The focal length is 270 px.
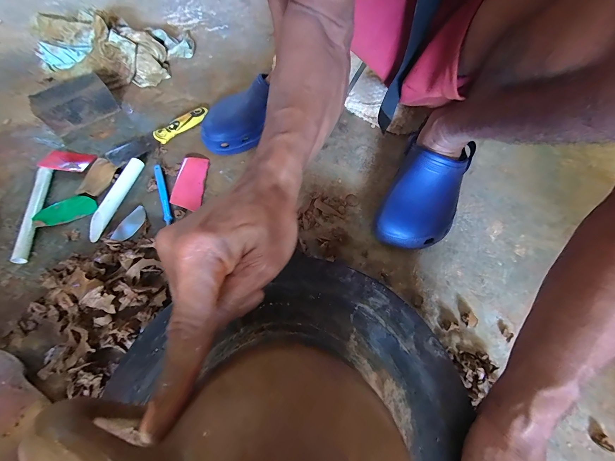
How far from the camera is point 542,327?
0.791 feet

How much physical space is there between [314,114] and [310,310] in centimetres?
19.5

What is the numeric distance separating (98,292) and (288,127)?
301 millimetres

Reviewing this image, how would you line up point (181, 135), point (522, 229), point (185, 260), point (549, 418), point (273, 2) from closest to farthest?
point (185, 260) → point (549, 418) → point (273, 2) → point (522, 229) → point (181, 135)

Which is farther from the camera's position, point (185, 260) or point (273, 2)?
point (273, 2)

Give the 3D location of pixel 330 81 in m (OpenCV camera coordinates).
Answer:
(0.024, -0.153, 0.273)

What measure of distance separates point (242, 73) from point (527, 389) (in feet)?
2.23

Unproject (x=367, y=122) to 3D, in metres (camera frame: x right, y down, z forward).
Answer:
(0.121, -0.216, 0.529)

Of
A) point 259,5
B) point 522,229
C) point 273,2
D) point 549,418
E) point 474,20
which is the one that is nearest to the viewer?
point 549,418

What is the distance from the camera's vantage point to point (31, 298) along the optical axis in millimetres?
360

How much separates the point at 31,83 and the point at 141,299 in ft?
1.78

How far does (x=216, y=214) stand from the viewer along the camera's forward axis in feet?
0.54

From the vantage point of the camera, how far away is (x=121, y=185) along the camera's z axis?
425 mm

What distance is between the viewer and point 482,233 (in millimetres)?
432

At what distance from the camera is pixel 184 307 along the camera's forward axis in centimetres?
14.1

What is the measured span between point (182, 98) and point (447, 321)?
0.62 metres

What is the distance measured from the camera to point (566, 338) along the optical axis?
221 mm

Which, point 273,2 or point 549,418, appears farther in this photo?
point 273,2

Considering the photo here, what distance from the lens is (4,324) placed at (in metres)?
0.34

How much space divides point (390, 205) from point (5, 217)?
58.8 centimetres

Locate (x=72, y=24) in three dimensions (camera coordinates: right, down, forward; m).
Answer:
(-0.440, -0.385, 0.497)

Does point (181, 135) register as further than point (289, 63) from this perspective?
Yes

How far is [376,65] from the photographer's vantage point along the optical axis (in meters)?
0.38
